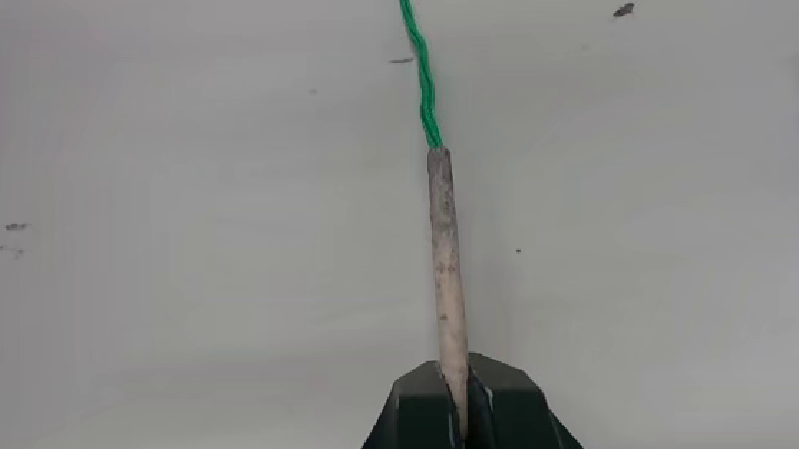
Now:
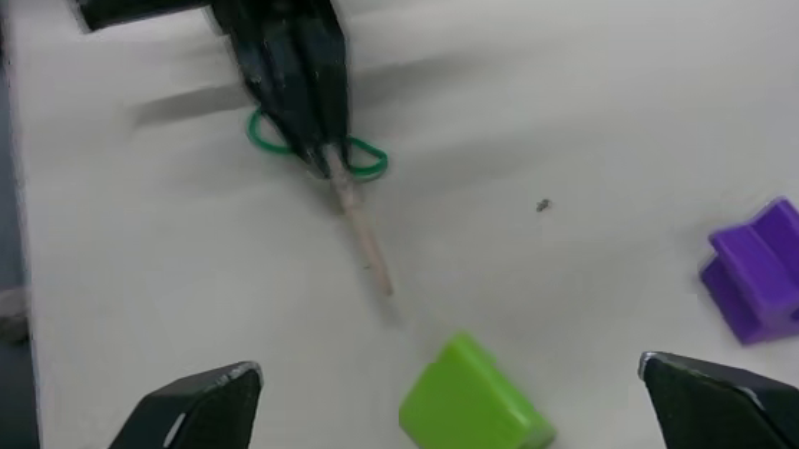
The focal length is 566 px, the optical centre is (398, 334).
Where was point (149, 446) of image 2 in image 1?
on the gripper
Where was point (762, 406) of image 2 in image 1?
on the gripper
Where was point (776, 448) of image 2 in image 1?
on the gripper
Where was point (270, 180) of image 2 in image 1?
out of view
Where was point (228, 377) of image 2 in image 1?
on the gripper
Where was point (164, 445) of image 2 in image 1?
on the gripper
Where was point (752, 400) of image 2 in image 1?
on the gripper
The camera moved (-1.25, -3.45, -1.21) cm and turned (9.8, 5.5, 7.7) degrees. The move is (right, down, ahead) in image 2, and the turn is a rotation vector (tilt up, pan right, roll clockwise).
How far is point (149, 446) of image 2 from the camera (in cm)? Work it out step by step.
Same point in image 1: it moves with the camera, so can't triangulate
Estimated depth ~ 6.5 cm
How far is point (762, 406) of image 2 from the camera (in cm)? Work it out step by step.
Same point in image 1: it moves with the camera, so can't triangulate
Estimated depth ~ 7.1 cm
